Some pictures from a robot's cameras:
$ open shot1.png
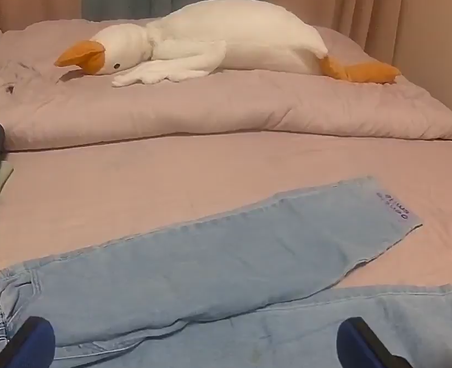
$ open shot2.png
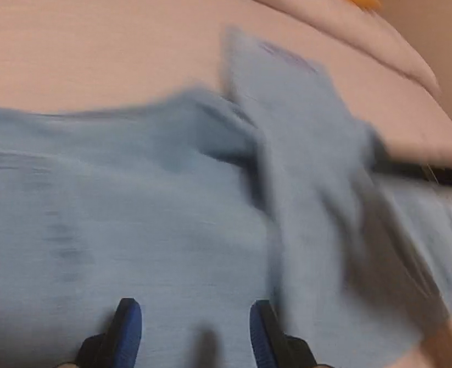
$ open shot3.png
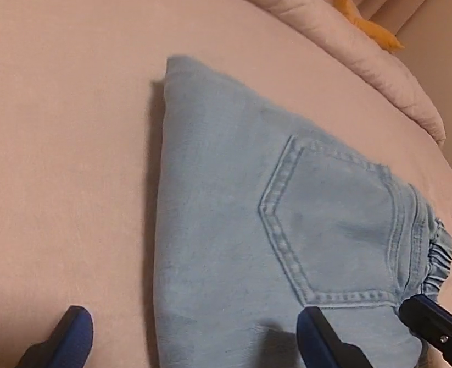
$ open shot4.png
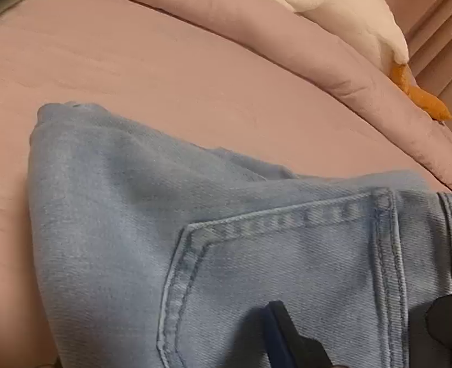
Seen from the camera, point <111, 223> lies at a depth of 0.107 m.
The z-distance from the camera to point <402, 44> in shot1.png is 1.424 m.
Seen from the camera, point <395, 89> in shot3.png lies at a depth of 0.705 m.
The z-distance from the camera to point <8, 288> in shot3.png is 0.097 m.
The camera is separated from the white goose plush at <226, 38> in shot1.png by 0.750 m.
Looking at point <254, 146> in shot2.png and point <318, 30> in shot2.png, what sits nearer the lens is point <254, 146> in shot2.png.
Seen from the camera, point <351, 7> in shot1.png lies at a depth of 1.320 m.
